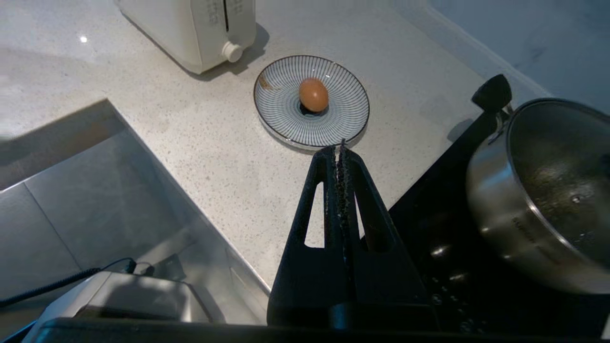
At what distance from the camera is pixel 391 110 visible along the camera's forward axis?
0.526 meters

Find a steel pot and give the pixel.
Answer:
[548, 200]

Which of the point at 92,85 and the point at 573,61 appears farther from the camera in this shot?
the point at 573,61

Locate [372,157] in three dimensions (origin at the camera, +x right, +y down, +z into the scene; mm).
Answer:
(99, -21, 467)

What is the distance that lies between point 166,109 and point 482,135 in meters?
0.511

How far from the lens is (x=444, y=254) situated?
40.4 centimetres

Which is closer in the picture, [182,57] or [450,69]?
[182,57]

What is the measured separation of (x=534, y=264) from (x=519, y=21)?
444 mm

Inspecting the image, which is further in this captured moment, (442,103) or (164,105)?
(442,103)

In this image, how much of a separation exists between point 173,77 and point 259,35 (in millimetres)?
181

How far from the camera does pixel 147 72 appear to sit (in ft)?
1.555

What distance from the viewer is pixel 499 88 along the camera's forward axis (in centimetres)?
41.1

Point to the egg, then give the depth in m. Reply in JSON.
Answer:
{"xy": [313, 94], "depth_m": 0.457}

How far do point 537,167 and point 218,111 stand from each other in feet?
1.523

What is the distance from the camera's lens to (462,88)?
0.593 m

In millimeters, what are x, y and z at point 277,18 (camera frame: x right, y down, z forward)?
(-59, -303, 601)

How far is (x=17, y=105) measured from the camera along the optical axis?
0.405 meters

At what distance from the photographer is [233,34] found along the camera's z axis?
0.458 m

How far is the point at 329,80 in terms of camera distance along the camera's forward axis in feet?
1.704
